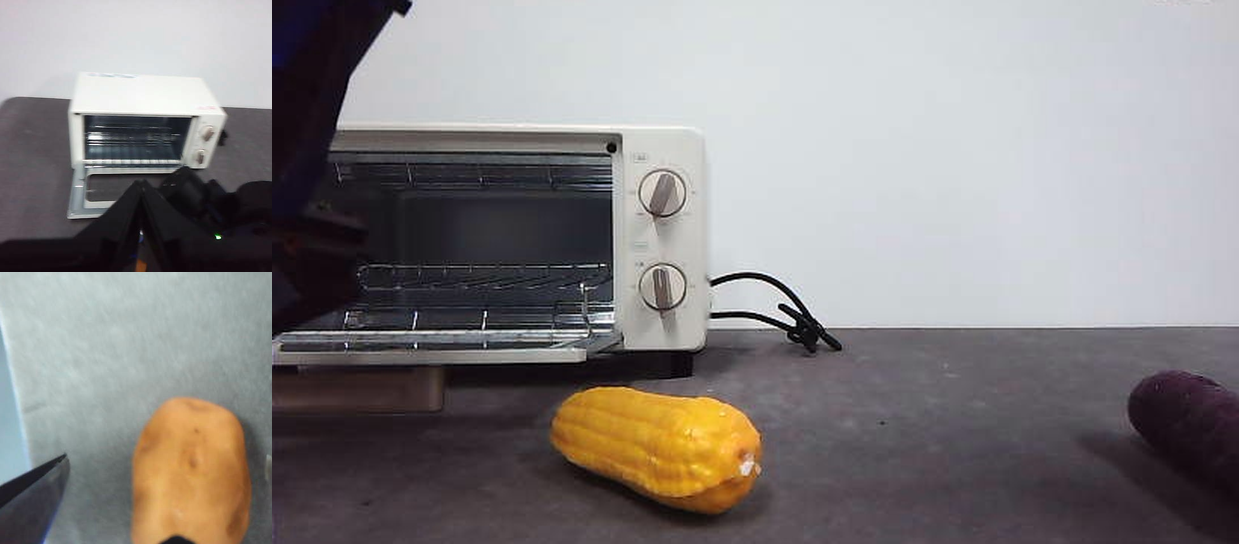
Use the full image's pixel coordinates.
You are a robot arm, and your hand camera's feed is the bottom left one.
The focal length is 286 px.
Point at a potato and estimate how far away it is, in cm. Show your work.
Pixel: (190, 474)
Endpoints: (190, 541), (193, 398)
Apparent span = sqrt((193 - 190)^2 + (541 - 398)^2) = 143 px
Real span ≈ 6.6 cm
Depth = focal length * real span / apparent span = 286 * 6.6 / 143 = 13.2 cm
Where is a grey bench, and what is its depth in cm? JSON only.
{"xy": [123, 338], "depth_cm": 21.2}
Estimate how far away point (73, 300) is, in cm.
22.9
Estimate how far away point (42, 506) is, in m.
0.105
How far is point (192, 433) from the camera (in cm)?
13.2
